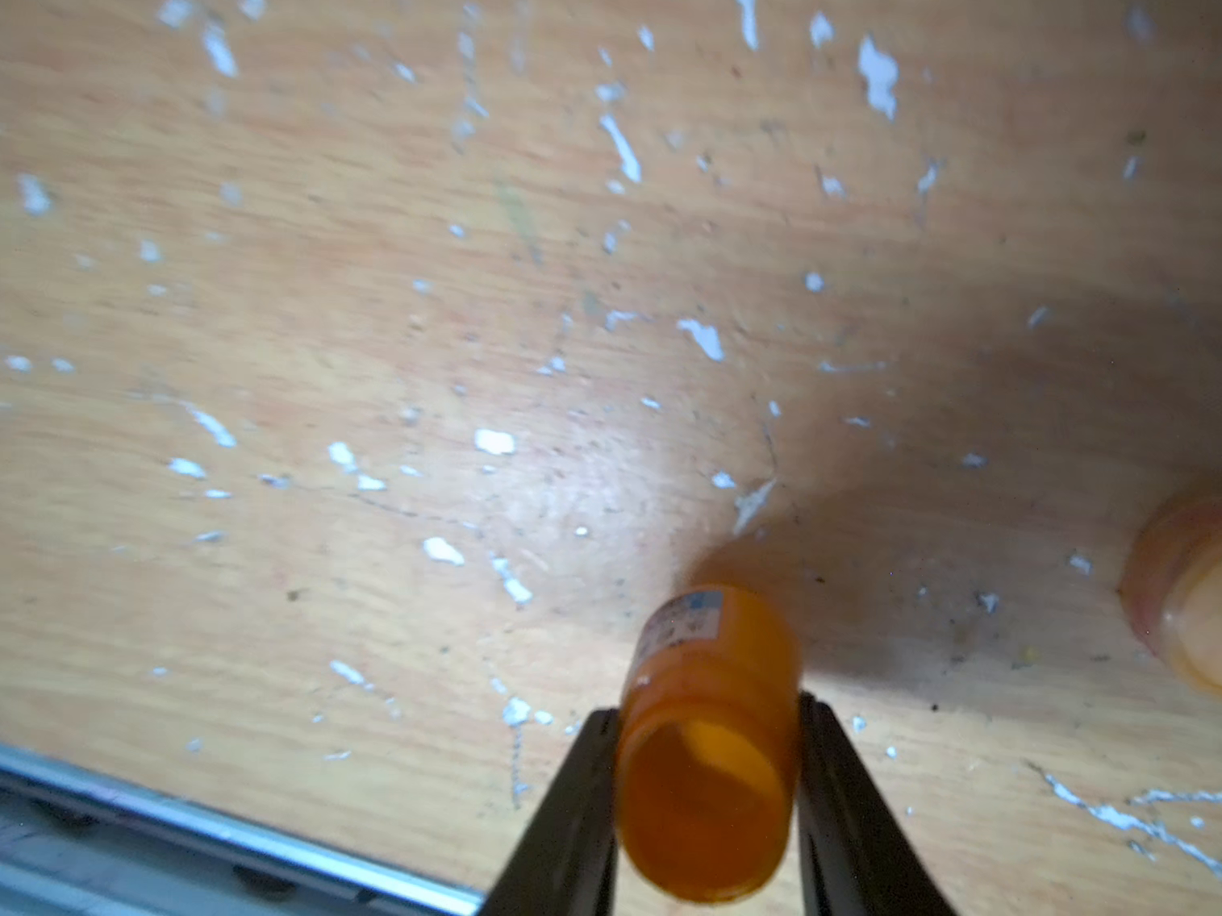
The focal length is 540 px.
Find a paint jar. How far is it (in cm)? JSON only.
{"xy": [706, 772], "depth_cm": 7.9}
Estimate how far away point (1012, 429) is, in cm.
10.0
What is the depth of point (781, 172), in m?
0.095
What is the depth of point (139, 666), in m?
0.147
